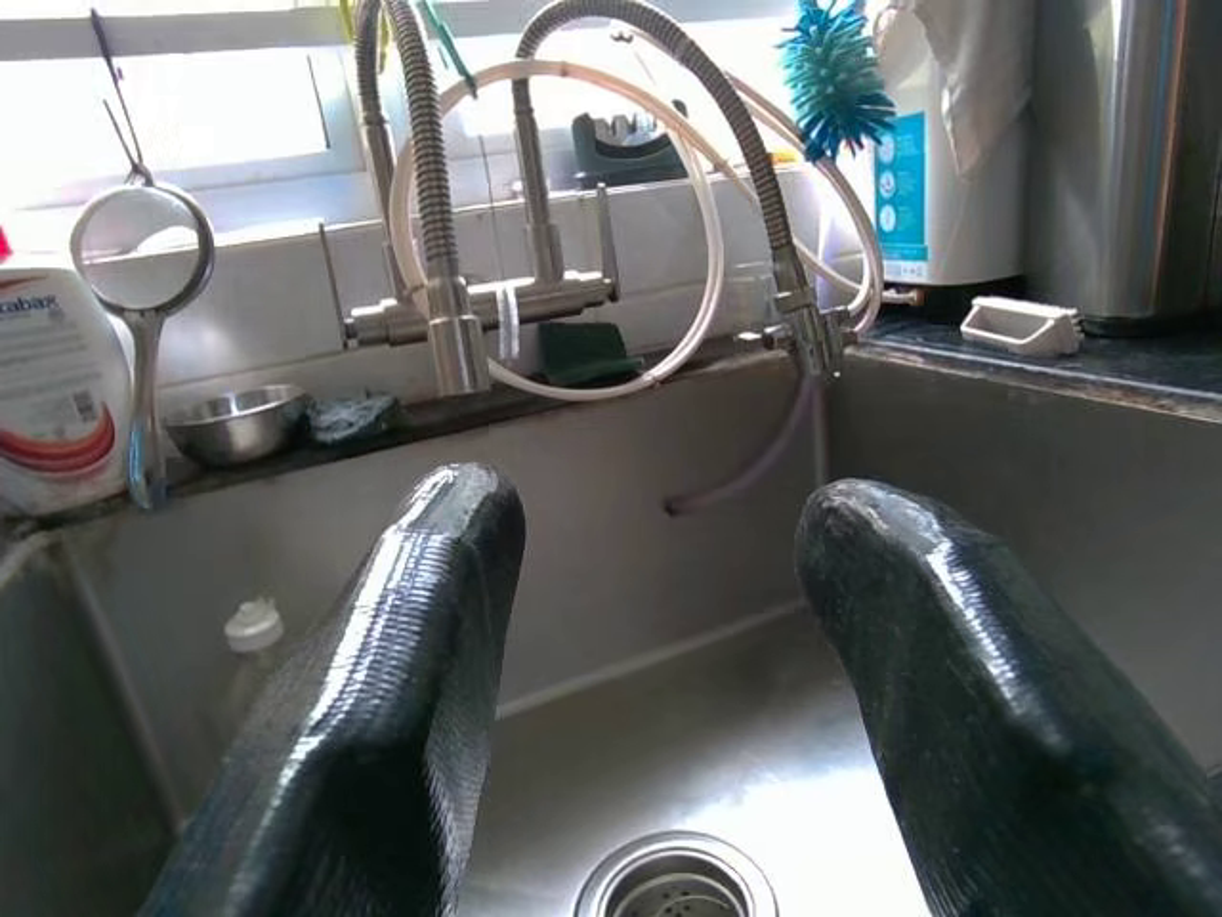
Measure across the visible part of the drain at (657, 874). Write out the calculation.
Real span ≈ 9.9 cm
Edges: (592, 874), (760, 874)
Span in the image = 760 - 592 = 168 px
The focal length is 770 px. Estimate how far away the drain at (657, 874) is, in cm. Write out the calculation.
Distance from the camera = focal length × real span / span in the image = 770 × 9.9 / 168 = 45.4 cm
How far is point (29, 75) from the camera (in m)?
0.469
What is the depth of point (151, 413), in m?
0.467
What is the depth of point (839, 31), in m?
0.461
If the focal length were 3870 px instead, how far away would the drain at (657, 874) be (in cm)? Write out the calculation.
Distance from the camera = focal length × real span / span in the image = 3870 × 9.9 / 168 = 228.1 cm
